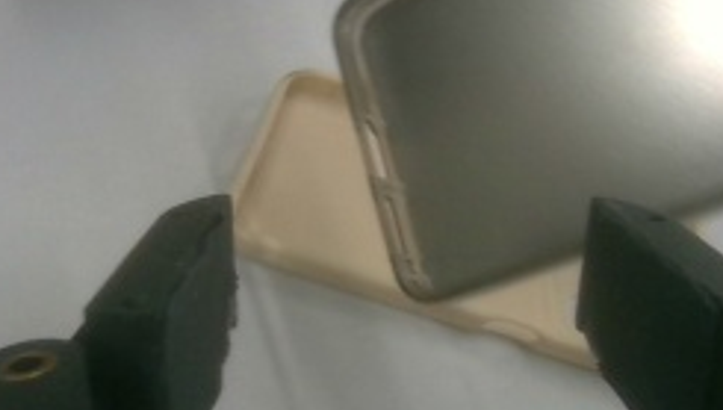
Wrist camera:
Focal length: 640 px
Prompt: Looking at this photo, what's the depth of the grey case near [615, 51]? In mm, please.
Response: 136 mm.

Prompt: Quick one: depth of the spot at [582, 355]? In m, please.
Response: Somewhere near 0.20 m.

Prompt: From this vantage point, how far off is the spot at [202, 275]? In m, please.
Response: The camera is 0.08 m from the spot at [202, 275].

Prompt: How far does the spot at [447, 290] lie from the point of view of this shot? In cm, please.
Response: It's 15 cm away.

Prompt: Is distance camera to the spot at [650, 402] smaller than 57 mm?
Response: no

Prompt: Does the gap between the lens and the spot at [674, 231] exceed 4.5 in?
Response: no

